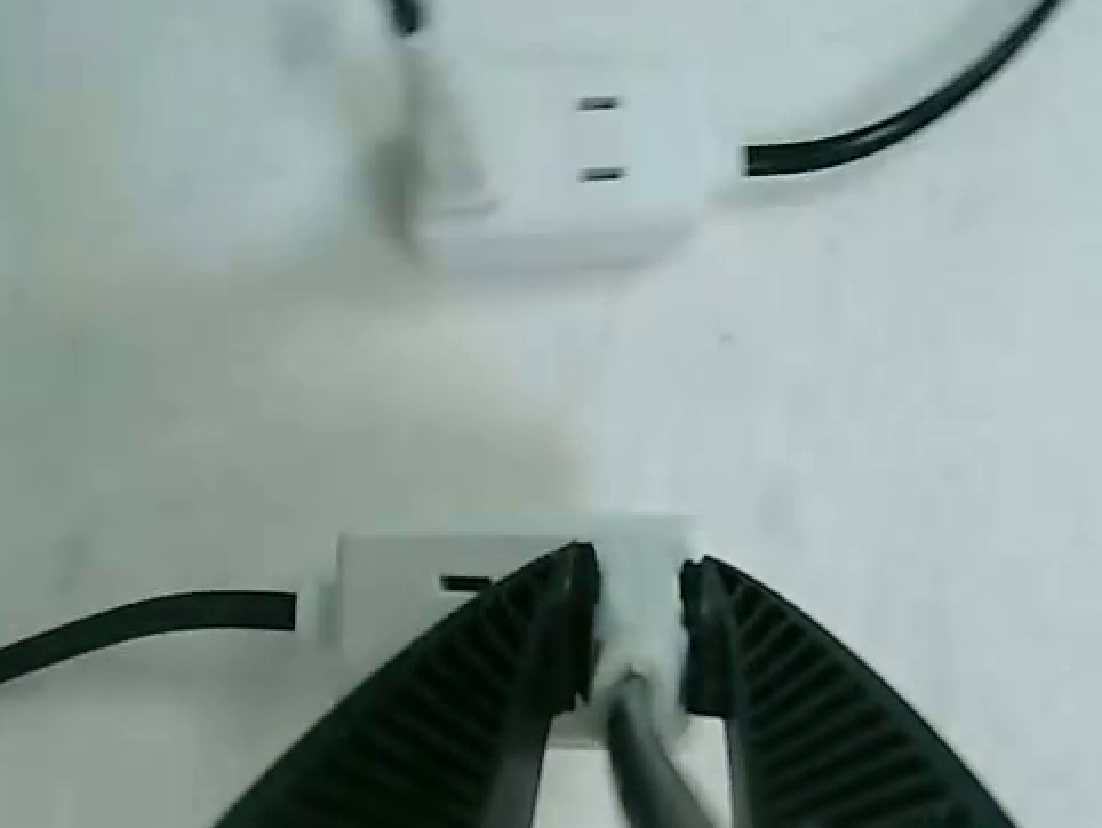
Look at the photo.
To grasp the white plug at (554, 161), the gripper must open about 3.3cm.
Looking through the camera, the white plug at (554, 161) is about 15.9cm away.
